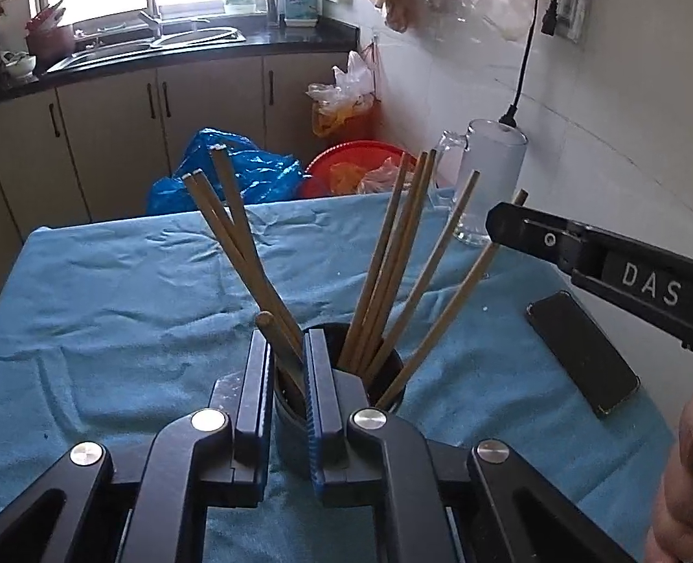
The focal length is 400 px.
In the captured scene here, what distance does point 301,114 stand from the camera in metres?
1.357

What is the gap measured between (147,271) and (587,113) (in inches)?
26.25

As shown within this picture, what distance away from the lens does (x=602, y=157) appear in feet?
1.640

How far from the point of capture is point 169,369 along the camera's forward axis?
33.4 centimetres

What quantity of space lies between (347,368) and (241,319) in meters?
0.165

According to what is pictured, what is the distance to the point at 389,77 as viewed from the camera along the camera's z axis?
3.570ft

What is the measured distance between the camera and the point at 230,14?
1456mm

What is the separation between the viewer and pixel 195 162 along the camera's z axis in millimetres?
841

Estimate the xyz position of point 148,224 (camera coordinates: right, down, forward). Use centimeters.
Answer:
(-26.4, -7.3, 48.5)

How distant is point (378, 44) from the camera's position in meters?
1.097

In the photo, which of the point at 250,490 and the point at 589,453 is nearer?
the point at 250,490

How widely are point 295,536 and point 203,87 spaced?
132.2cm

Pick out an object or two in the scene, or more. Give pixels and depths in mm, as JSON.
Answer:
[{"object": "dark round utensil holder", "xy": [292, 442], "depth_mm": 251}, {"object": "steel sink", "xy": [164, 41], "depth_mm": 1202}, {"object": "blue-clothed worktop", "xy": [137, 313], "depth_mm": 376}, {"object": "white tiled wall", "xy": [616, 118], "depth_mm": 452}]

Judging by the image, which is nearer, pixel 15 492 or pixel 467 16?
pixel 15 492

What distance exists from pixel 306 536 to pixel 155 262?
0.346 metres

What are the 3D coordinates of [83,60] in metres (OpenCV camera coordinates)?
(-0.963, -0.815, 1.077)

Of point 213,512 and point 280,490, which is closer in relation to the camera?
point 213,512

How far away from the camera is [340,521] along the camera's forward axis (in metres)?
0.259
